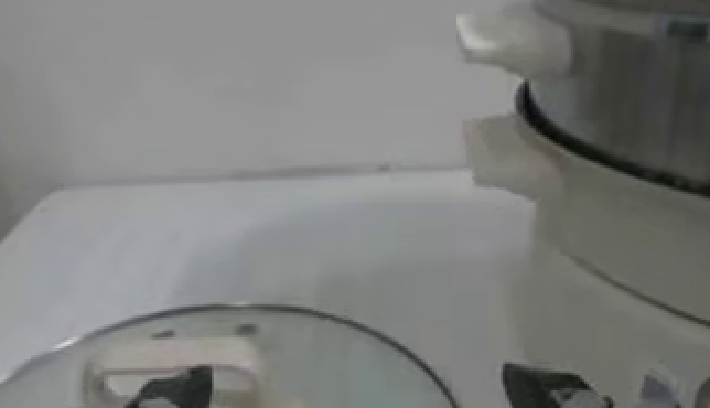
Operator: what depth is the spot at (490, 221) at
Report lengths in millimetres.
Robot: 594mm
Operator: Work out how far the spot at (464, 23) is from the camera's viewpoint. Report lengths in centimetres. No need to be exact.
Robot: 36cm
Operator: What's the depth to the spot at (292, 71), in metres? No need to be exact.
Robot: 0.66m
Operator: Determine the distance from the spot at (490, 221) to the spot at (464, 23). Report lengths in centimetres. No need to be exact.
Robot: 26cm
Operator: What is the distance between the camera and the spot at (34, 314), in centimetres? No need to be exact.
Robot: 49cm
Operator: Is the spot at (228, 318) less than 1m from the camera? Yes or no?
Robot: yes
